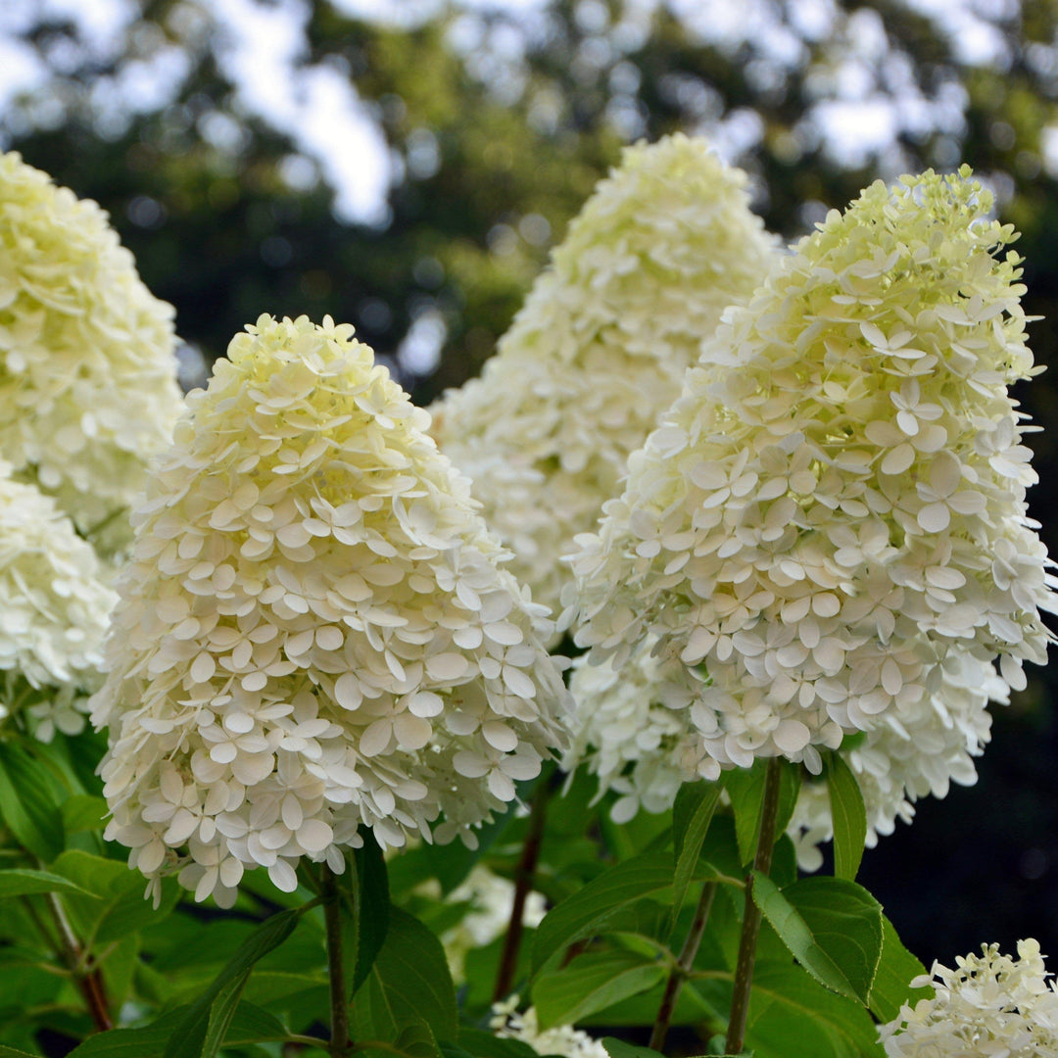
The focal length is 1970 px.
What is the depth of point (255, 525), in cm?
74.6
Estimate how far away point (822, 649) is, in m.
0.73
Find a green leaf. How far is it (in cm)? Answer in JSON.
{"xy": [368, 908], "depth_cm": 77.8}
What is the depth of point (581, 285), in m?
1.10
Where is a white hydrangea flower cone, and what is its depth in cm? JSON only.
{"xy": [313, 630], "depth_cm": 74.1}
